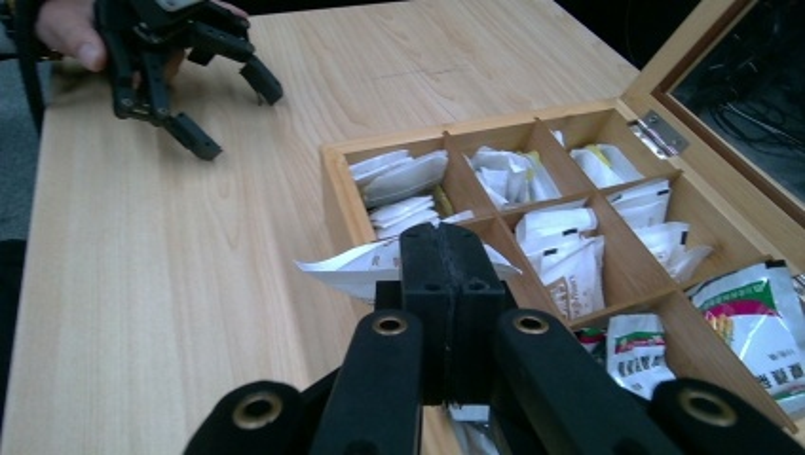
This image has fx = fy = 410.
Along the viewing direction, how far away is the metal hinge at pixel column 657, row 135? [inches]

roughly 11.3 inches

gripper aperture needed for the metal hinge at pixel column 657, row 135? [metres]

roughly 0.021 metres

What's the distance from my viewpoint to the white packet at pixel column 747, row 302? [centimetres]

roughly 22.2 centimetres

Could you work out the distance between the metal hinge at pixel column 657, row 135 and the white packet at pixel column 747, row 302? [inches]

roughly 4.9 inches

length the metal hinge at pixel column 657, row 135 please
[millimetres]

roughly 35 millimetres

